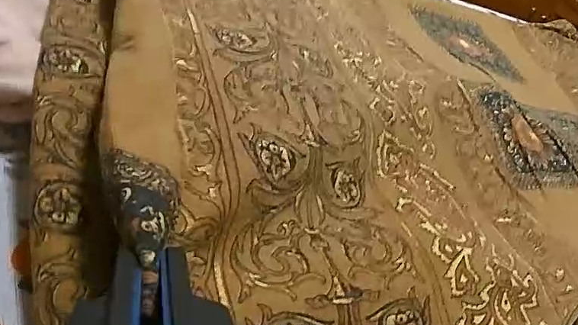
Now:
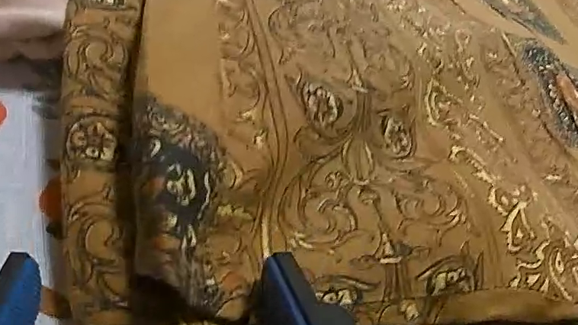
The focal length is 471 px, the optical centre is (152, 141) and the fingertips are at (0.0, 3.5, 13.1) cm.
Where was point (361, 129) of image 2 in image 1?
[313, 181]
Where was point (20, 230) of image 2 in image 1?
out of view
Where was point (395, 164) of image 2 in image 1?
[344, 213]
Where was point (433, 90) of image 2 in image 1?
[385, 142]
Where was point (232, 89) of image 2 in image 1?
[190, 144]
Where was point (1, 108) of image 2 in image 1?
out of view
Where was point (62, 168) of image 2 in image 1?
[31, 231]
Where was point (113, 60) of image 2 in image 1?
[78, 128]
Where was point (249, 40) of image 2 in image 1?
[205, 100]
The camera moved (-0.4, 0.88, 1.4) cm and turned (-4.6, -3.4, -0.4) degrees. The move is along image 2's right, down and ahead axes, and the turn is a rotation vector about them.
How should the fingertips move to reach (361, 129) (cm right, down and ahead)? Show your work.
Match in image 1: (313, 181)
Lens distortion: too large to triangulate
Estimated depth ≈ 16.1 cm
Right of the camera ≈ 7.7 cm
Down from the camera ≈ -0.5 cm
From the fingertips = (right, down, depth) − fingertips = (7.7, -0.5, 16.1) − (0.0, 3.5, 13.1) = (7.7, -4.0, 3.0) cm
Between the fingers? no
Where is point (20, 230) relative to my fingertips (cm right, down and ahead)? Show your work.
Match in image 1: out of view, so can't triangulate
Estimated depth ≈ 14.2 cm
Right of the camera ≈ -4.2 cm
Down from the camera ≈ 2.8 cm
From the fingertips = (right, down, depth) − fingertips = (-4.2, 2.8, 14.2) − (0.0, 3.5, 13.1) = (-4.2, -0.7, 1.1) cm
Between the fingers? maybe
